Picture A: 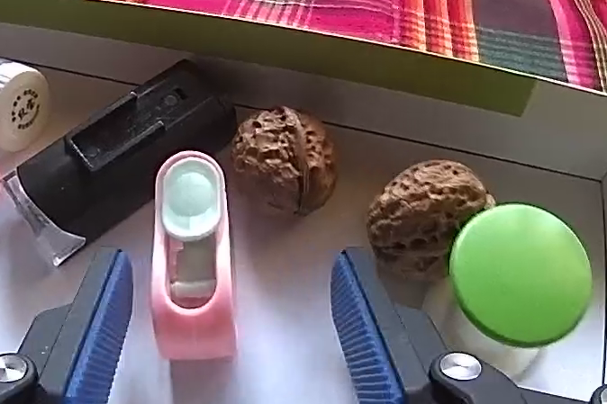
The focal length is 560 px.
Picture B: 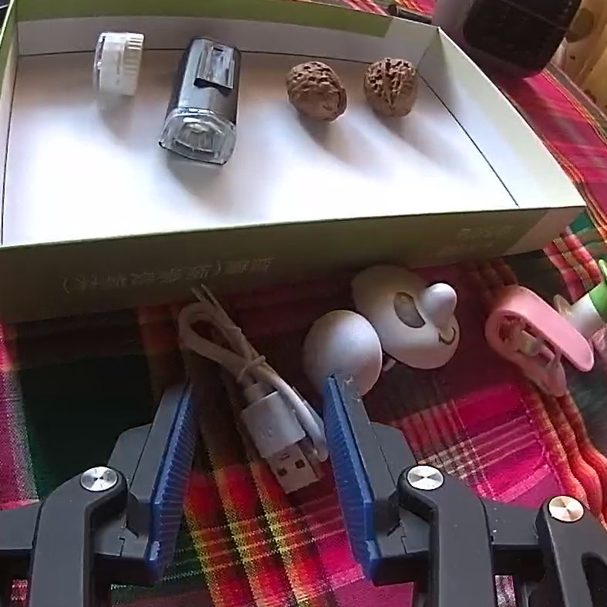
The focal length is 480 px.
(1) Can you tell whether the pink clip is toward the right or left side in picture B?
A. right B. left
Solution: A.
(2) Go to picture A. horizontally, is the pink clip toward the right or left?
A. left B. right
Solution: A.
